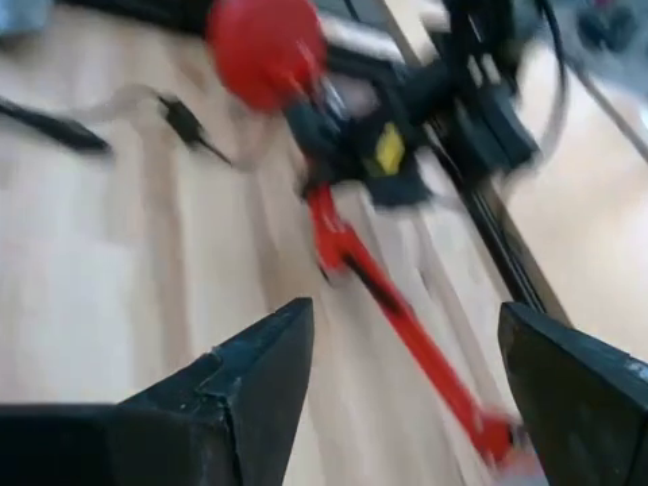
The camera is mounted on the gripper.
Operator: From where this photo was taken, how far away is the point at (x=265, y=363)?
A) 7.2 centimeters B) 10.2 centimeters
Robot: A
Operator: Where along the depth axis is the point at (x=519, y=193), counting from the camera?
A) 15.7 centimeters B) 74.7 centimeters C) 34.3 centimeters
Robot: B
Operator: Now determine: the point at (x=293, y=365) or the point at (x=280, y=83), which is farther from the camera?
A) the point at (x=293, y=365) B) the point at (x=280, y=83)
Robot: B
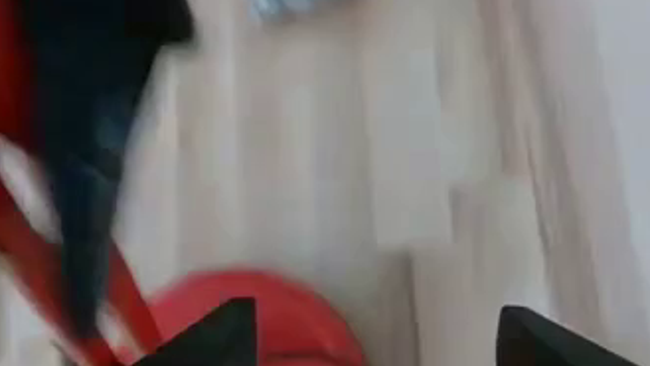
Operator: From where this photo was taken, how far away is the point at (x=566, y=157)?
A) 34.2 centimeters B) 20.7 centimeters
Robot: A
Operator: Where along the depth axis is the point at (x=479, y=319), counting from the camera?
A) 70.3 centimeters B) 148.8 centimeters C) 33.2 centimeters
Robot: C
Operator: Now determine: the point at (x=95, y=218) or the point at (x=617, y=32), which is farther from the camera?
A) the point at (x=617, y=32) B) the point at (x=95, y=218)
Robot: A
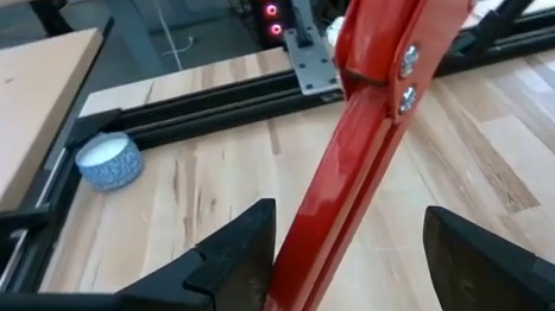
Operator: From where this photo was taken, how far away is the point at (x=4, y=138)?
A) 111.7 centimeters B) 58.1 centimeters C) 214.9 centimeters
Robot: B
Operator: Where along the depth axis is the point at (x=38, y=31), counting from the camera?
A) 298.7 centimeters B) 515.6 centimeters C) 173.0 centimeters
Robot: A
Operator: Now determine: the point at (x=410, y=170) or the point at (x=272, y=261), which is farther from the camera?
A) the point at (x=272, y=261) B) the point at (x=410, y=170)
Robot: B
